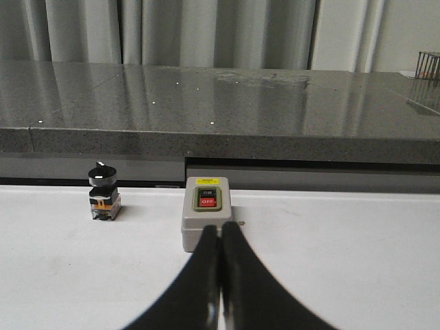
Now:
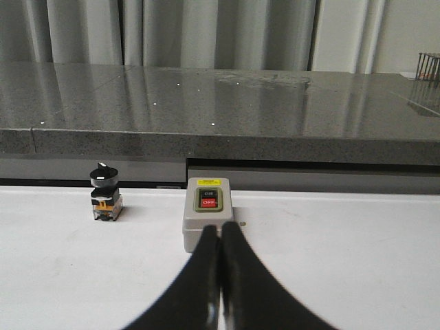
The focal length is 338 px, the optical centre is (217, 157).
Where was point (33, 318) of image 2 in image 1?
[30, 318]
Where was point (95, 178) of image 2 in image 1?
[94, 177]
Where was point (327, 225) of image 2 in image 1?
[326, 225]
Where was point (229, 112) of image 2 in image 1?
[229, 111]
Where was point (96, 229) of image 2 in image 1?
[94, 228]
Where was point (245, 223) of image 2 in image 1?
[244, 223]
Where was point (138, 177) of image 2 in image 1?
[137, 176]
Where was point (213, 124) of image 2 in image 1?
[212, 122]
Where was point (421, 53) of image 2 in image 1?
[421, 52]
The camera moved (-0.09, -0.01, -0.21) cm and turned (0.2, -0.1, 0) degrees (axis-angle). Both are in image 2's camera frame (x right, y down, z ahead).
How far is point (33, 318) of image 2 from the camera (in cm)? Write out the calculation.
Same point in image 1: (30, 318)
Lens distortion: small
Without the rotation = (30, 318) rotated by (-0.2, 0.1, 0) degrees = (30, 319)
Shift in x = 30 - 33 = -3 px, too small to triangulate
Estimated depth ≈ 31.0 cm
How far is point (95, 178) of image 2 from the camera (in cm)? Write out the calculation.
Same point in image 1: (94, 177)
Lens distortion: small
Without the rotation = (94, 177) rotated by (-0.2, 0.1, 0) degrees = (95, 178)
Shift in x = 95 - 95 = 0 px, too small to triangulate
Estimated depth ≈ 42.9 cm
